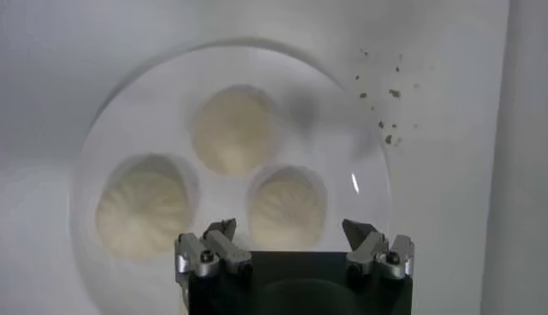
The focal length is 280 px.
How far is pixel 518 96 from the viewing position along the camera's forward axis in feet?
1.157

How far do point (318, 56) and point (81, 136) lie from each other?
0.263 meters

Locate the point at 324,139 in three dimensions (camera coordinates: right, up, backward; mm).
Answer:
(52, 21, -310)

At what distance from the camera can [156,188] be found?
11.08 inches

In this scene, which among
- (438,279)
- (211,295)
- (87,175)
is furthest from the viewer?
(438,279)

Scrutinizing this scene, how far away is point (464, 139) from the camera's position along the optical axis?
1.159 feet

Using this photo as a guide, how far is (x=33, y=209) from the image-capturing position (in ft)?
0.874

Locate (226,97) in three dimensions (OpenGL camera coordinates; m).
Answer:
(-0.052, 0.064, -0.290)

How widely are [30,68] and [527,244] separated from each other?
567 mm

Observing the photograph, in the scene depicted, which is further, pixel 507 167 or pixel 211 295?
pixel 507 167

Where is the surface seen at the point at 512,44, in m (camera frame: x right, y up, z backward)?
(0.306, 0.149, -0.361)

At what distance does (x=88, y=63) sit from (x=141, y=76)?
6.5cm

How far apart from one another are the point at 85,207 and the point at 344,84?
0.974 ft

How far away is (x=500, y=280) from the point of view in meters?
0.348

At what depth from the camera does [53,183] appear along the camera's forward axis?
27.0 cm

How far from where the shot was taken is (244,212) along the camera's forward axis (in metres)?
0.301

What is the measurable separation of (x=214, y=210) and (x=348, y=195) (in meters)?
0.149

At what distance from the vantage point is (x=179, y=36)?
292 millimetres

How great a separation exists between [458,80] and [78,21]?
1.426 ft

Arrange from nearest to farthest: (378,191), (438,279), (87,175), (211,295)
(211,295) → (87,175) → (378,191) → (438,279)

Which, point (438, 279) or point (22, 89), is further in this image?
point (438, 279)

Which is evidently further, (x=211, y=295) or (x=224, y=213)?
(x=224, y=213)

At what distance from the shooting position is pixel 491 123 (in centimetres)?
36.0
